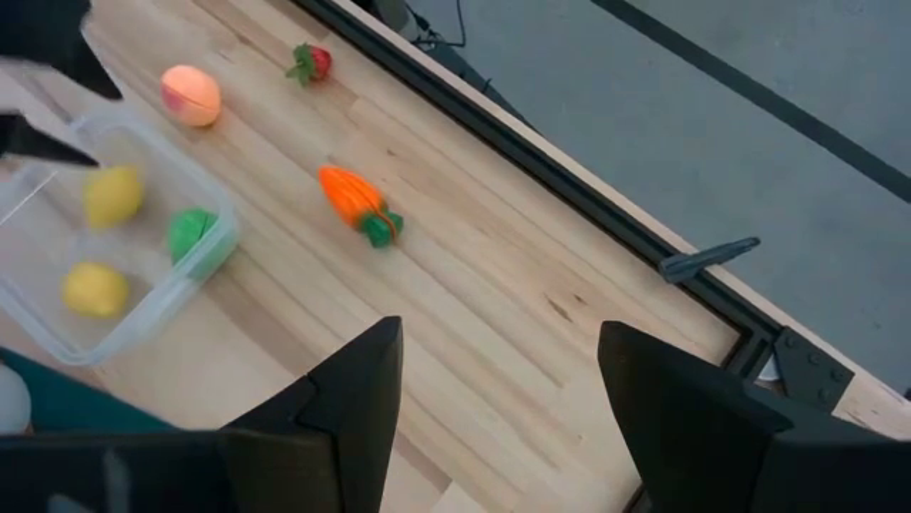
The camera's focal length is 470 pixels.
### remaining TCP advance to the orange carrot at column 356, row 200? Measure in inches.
About 11.6 in.

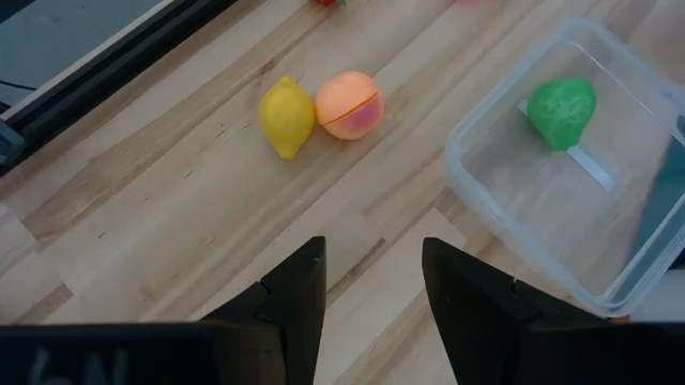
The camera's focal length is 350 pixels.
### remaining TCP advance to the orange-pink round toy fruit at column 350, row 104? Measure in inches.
About 6.6 in.

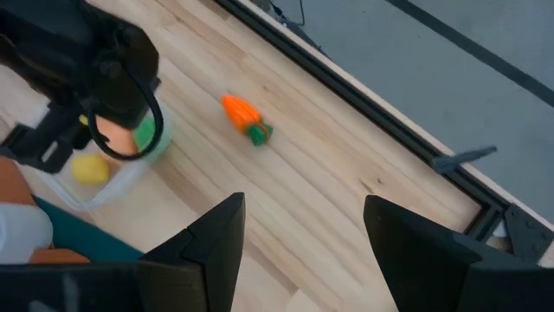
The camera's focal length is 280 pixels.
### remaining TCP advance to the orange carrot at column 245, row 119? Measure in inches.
About 11.7 in.

